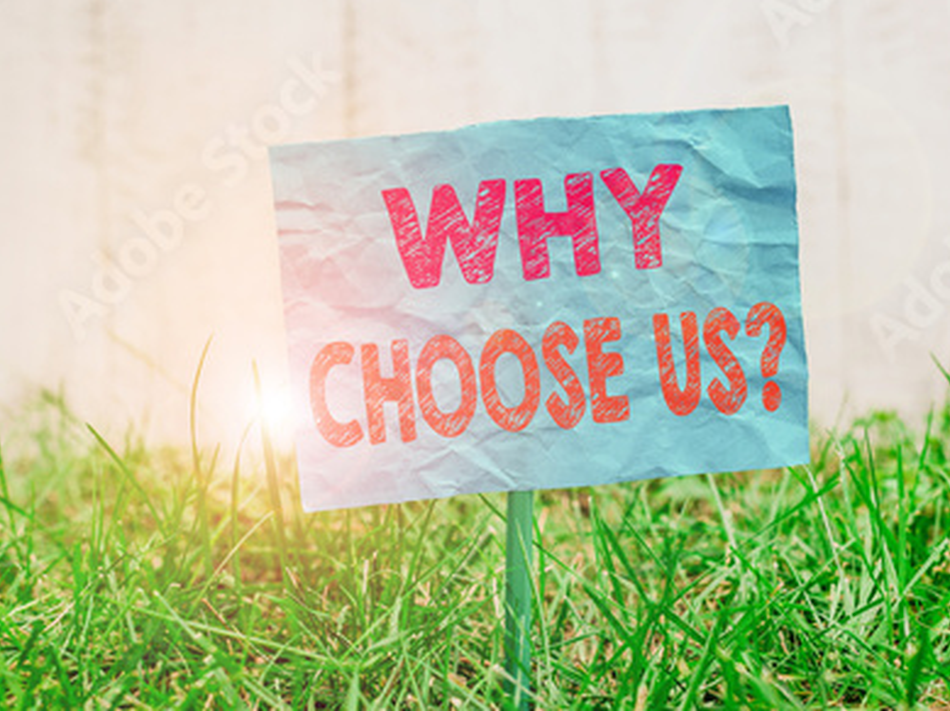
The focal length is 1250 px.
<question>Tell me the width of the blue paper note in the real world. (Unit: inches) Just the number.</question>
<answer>5.5</answer>
